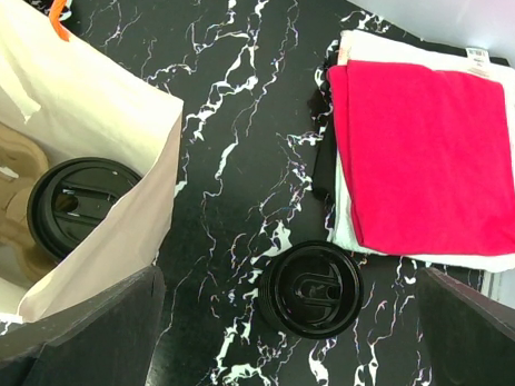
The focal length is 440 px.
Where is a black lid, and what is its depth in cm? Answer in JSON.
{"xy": [78, 193], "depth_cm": 31.1}
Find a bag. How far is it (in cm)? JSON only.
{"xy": [3, 65], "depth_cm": 25.4}
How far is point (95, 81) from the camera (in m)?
0.217
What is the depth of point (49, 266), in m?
0.367
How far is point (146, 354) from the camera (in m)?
0.131
